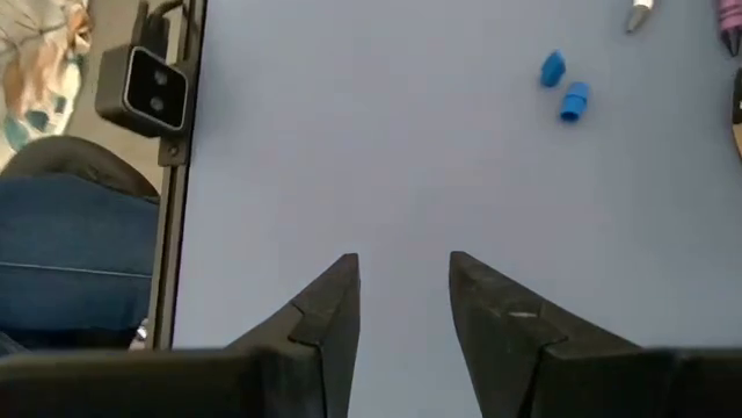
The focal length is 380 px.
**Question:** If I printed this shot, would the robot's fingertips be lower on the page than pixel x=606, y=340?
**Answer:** no

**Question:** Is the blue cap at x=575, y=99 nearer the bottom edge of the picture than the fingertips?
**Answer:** no

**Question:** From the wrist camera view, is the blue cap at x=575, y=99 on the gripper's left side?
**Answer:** no

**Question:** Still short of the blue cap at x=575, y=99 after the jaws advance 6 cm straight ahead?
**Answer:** yes

